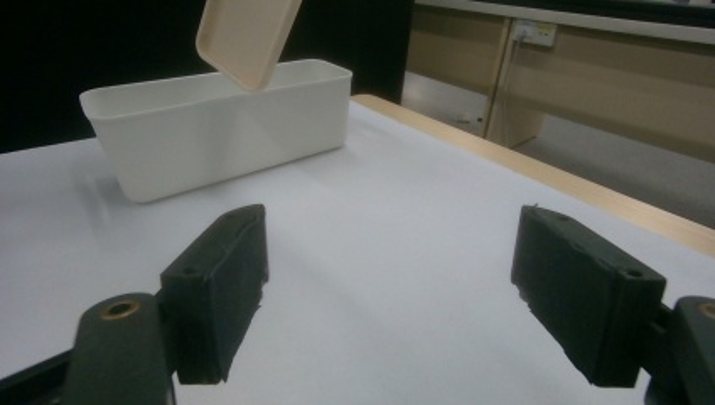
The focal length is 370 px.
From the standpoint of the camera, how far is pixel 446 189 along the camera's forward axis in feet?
1.31

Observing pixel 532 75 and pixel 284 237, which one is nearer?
pixel 284 237

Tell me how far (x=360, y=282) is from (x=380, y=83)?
1198 mm

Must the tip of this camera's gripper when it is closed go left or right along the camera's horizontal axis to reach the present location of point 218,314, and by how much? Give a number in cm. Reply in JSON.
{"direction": "left", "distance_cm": 3.5}

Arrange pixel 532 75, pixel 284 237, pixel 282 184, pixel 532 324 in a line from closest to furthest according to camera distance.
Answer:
pixel 532 324, pixel 284 237, pixel 282 184, pixel 532 75

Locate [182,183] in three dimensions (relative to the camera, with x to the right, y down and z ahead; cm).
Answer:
(-17.6, -2.1, 37.0)

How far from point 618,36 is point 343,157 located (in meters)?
1.40

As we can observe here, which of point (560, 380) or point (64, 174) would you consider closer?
point (560, 380)

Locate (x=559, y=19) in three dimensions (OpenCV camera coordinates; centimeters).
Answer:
(78.5, -71.2, 140.3)

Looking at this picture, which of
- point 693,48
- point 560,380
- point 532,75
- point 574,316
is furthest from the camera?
point 532,75

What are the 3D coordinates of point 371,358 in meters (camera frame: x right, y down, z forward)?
(0.010, 0.098, 0.231)

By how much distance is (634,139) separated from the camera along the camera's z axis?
138.6 cm

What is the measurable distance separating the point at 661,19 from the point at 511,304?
1482 millimetres

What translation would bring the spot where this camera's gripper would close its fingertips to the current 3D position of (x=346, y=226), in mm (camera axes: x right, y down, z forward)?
(-18, 13, 229)

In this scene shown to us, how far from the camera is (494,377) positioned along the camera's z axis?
222 millimetres

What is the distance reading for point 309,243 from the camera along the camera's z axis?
32.1 cm

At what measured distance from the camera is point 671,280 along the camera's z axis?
29.1cm

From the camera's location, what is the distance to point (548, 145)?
83.34 inches

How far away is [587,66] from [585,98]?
12.3cm

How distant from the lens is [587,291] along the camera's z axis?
0.243ft

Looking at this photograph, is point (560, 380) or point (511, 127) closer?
point (560, 380)

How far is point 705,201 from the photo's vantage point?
1.63m

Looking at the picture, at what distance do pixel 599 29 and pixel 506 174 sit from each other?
4.316 ft

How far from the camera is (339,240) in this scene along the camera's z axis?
32.6 centimetres

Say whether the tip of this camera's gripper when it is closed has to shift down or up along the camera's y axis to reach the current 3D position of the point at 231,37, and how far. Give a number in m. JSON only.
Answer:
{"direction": "up", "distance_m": 0.150}

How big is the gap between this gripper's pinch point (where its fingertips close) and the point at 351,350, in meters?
0.15

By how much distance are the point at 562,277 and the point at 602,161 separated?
7.533 feet
